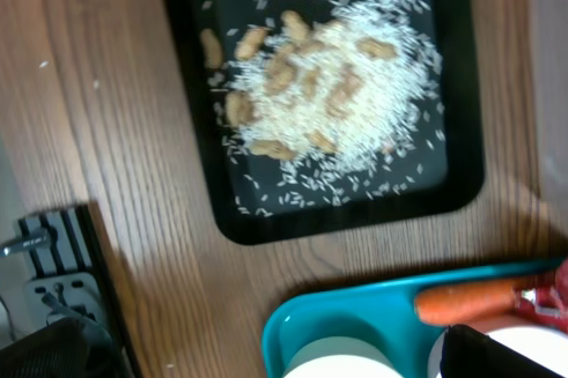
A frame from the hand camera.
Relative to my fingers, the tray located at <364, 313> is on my right.
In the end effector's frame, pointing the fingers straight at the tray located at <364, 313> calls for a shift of 8.5 cm right and 15.0 cm down.
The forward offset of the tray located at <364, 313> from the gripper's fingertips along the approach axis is 17.6 cm.
